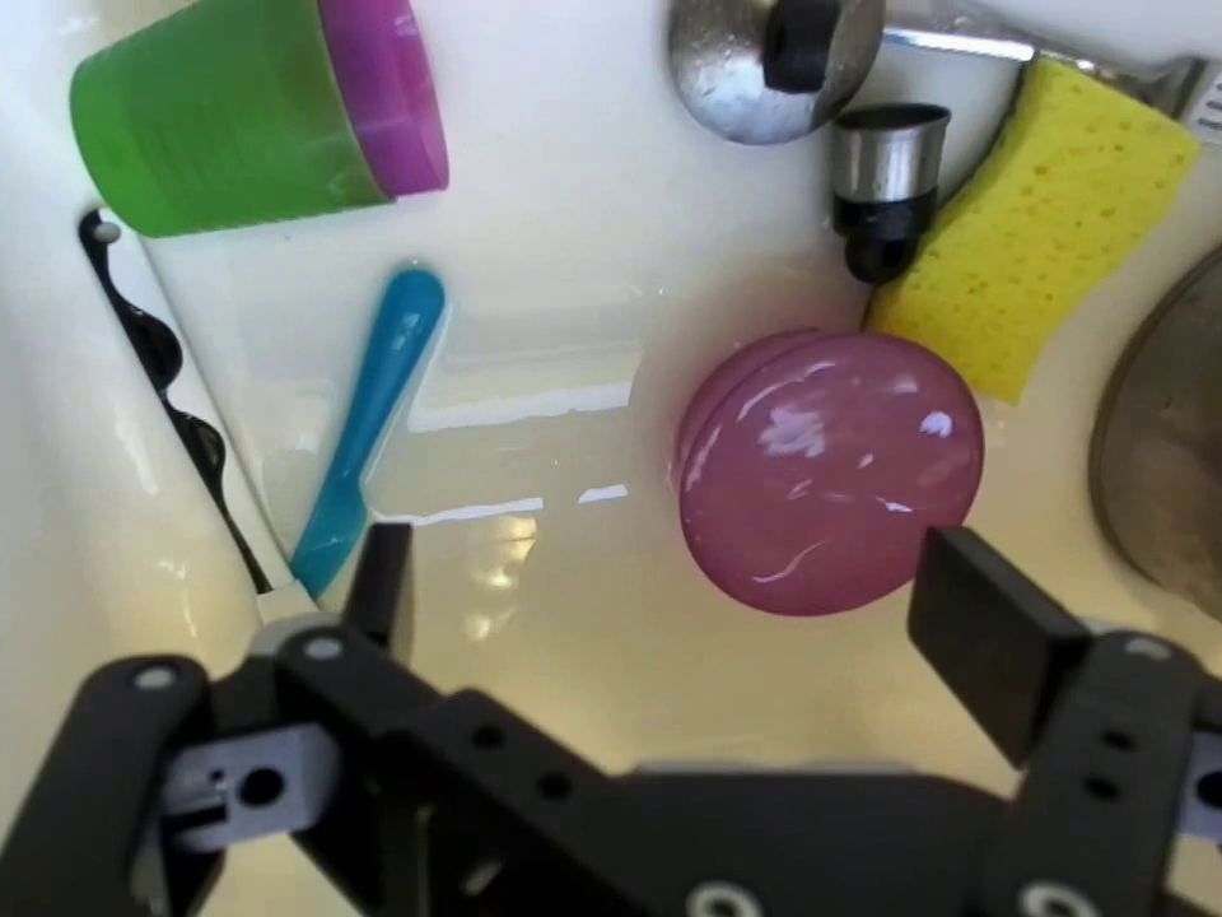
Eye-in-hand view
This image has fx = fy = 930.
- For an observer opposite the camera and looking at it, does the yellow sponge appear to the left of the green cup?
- yes
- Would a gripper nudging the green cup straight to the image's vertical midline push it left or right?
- right
